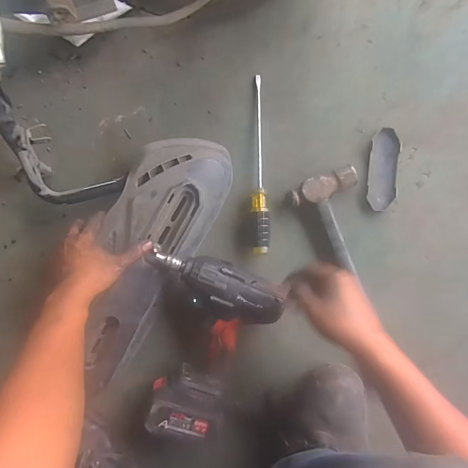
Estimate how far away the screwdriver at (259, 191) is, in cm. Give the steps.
Edge pixels: (255, 75), (265, 254)
True span across the view ≈ 28.9 cm
Apparent span = √((265 − 255)² + (254 − 75)²) = 179 px
Focal length ≈ 340 px
Depth = focal length × true span / apparent span = 340 × 28.9 / 179 = 54.9 cm
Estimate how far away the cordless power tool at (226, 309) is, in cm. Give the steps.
Edge pixels: (202, 256), (202, 439)
True span across the view ≈ 27.7 cm
Apparent span = 439 − 256 = 183 px
Depth = focal length × true span / apparent span = 340 × 27.7 / 183 = 51.5 cm
